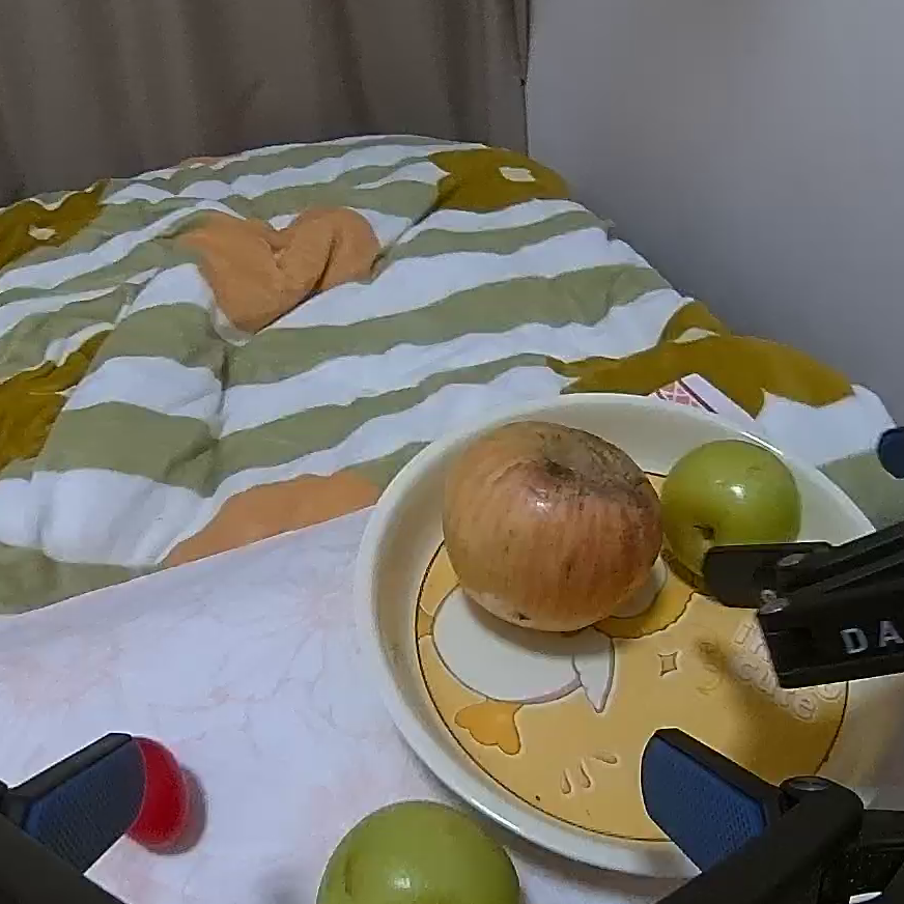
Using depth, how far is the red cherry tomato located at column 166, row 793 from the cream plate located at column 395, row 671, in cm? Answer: Looks like 8.0 cm.
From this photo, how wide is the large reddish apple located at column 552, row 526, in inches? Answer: I'd put it at 2.8 in.
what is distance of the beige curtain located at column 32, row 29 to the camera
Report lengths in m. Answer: 0.913 m.
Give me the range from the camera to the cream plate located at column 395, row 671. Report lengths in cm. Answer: Depth: 23.6 cm.
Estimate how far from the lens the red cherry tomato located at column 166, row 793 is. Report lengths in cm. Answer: Close to 21.9 cm.
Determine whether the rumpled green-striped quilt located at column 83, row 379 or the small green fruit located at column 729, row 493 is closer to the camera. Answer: The small green fruit is closest.
